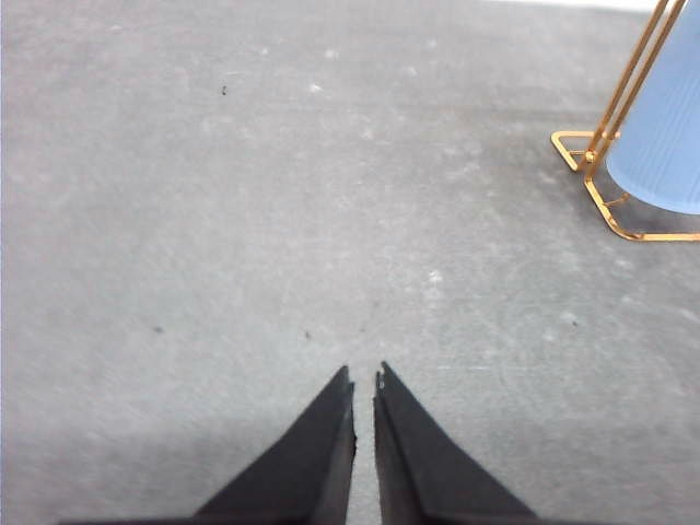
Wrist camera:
(1) Is it the cup at pixel (x=667, y=131) or the spot at (x=195, y=103) that's farther from the camera? Use a full sentence.
Solution: In this photo, of the cup at pixel (x=667, y=131) and the spot at (x=195, y=103), the more distant one is the spot at (x=195, y=103).
(2) Find the real distance, not the image one, between the spot at (x=195, y=103) and the cup at pixel (x=667, y=131). No need to be exact. Use a full sentence.
Solution: Going straight from the spot at (x=195, y=103) to the cup at pixel (x=667, y=131) covers 34 cm.
(3) How do the spot at (x=305, y=426) and the spot at (x=154, y=135) compare, which is closer to the camera? Use a full sentence.
Solution: Between the spot at (x=305, y=426) and the spot at (x=154, y=135), the lens is nearest to the spot at (x=305, y=426).
